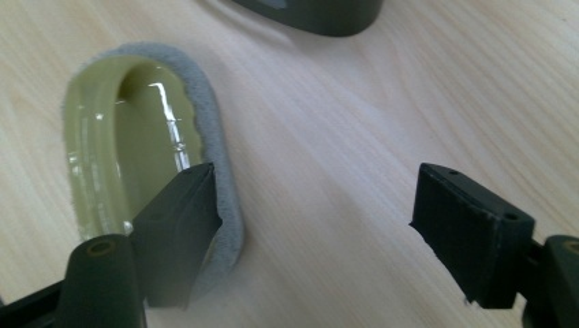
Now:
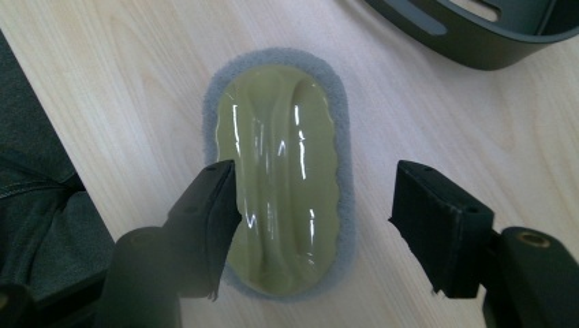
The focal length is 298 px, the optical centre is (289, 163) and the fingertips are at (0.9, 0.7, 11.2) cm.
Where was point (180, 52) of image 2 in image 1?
[49, 69]
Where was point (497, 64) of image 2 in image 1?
[354, 29]
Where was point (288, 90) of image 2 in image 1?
[117, 74]
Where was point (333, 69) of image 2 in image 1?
[188, 54]
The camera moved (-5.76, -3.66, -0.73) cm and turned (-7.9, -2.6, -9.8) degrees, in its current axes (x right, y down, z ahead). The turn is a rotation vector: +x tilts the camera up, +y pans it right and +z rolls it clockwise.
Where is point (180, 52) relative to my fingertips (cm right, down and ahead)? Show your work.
Match in image 1: (49, 69)
Lens distortion: small
Corrected for the turn = (49, 69) rotated by (7.9, 2.6, 9.8) degrees = (79, -15)
Shift in x = 79 - 180 = -101 px
Pixels from centre = 79 - 289 = -210 px
Depth = (focal length * move right - pixels from centre * move ahead) / shift = (298 * (-5.76) - (-210) * (-0.73)) / (-101) = (-1716.48 - 153.3) / (-101) = -1869.78 / (-101) = 18.5 cm
Right of the camera = (x - centre x) * depth / focal length = (180 - 289) * 18.5 / 298 = -6.8 cm
Down from the camera = (y - centre y) * depth / focal length = (52 - 163) * 18.5 / 298 = -6.9 cm
Offset = (right, down, depth) - fingertips = (-6.8, -6.9, 18.5) - (0.9, 0.7, 11.2) = (-7.7, -7.6, 7.3) cm
Is that point where the fingertips would close? no
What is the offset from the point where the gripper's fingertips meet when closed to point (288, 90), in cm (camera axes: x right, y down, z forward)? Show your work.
Match in image 1: (117, 74)
Lens distortion: small
Corrected for the turn = (117, 74) rotated by (7.9, 2.6, 9.8) degrees = (147, 1)
Shift in x = 147 - 288 = -141 px
Pixels from centre = 147 - 289 = -142 px
Depth = (focal length * move right - pixels from centre * move ahead) / shift = (298 * (-5.76) - (-142) * (-0.73)) / (-141) = (-1716.48 - 103.66) / (-141) = -1820.14 / (-141) = 12.9 cm
Right of the camera = (x - centre x) * depth / focal length = (288 - 289) * 12.9 / 298 = 0.0 cm
Down from the camera = (y - centre y) * depth / focal length = (90 - 163) * 12.9 / 298 = -3.2 cm
Offset = (right, down, depth) - fingertips = (0.0, -3.2, 12.9) - (0.9, 0.7, 11.2) = (-0.9, -3.9, 1.7) cm
Is that point where the fingertips would close? no
